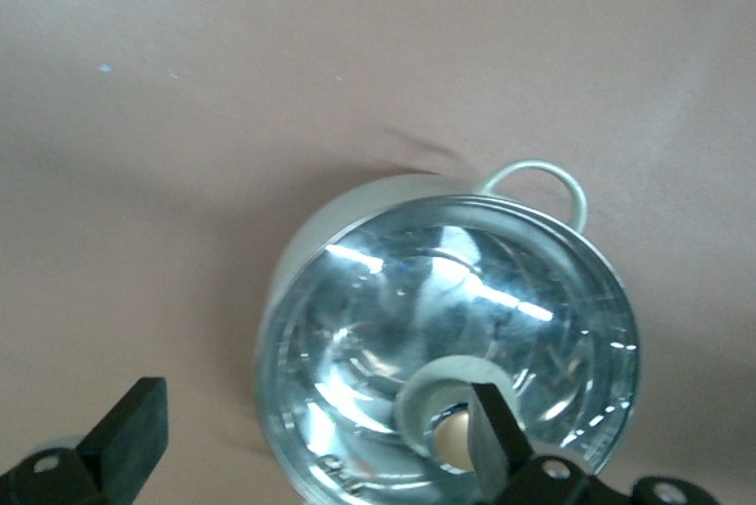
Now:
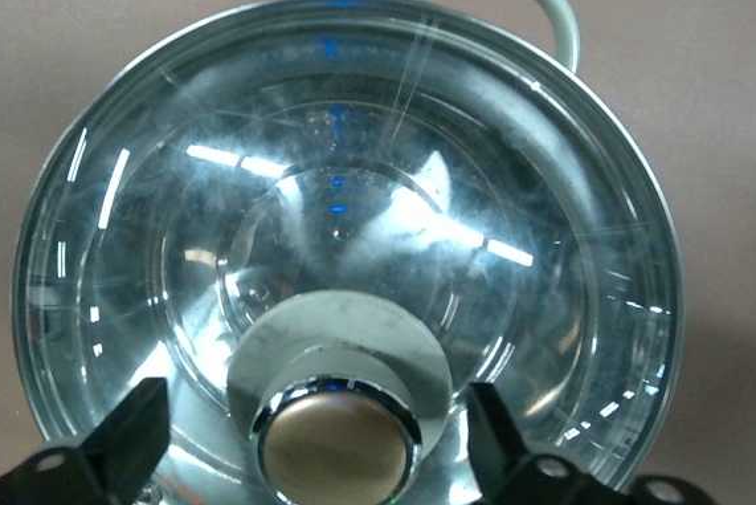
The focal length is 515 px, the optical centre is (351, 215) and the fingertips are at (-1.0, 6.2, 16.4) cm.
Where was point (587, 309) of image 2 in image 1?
[586, 348]
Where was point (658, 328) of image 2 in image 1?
[630, 360]
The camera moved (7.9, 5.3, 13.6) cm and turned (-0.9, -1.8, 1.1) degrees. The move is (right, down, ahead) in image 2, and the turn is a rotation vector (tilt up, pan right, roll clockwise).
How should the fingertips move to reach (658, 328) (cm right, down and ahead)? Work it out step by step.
Same point in image 1: (630, 360)
Lens distortion: too large to triangulate
Depth ≈ 17.5 cm
Right of the camera ≈ 10.6 cm
Down from the camera ≈ 3.9 cm
Offset = (right, down, depth) − fingertips = (10.6, 3.9, 17.5) − (-1.0, 6.2, 16.4) = (11.6, -2.3, 1.1) cm
Between the fingers? no
